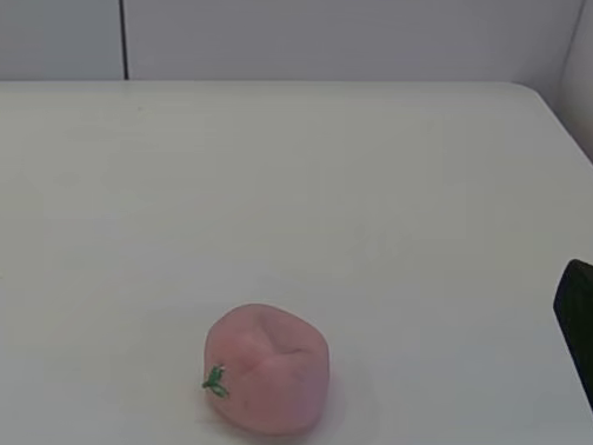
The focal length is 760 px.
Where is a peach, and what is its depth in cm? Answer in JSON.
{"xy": [265, 385], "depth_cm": 30.8}
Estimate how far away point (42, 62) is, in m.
0.657
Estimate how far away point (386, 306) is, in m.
0.406
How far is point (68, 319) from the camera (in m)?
0.402
